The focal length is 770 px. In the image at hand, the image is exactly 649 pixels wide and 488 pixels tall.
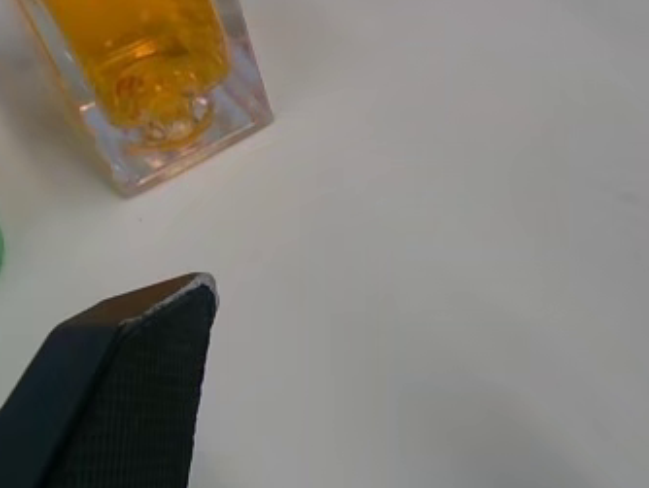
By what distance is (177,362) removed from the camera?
8.9 centimetres

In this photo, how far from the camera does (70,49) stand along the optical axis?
0.198 m

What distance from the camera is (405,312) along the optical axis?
19.1 centimetres

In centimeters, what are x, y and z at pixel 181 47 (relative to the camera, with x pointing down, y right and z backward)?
(-5.4, -3.9, -21.4)

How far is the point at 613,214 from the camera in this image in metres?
0.197

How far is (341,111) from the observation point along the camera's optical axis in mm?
248

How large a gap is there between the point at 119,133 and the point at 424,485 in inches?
4.97

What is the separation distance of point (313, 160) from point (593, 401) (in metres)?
0.112

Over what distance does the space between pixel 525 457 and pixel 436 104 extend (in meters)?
0.121

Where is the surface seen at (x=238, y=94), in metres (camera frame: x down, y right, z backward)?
(-0.045, -0.026, -0.234)

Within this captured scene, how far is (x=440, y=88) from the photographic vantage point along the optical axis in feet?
0.805

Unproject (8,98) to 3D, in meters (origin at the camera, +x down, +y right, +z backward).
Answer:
(-0.051, -0.110, -0.279)

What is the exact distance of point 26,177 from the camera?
0.252 metres

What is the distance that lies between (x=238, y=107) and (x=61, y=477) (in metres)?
0.184

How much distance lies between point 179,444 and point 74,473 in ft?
0.081

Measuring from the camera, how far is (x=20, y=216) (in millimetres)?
241

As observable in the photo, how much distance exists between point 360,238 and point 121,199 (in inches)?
3.00

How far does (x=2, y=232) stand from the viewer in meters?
0.238
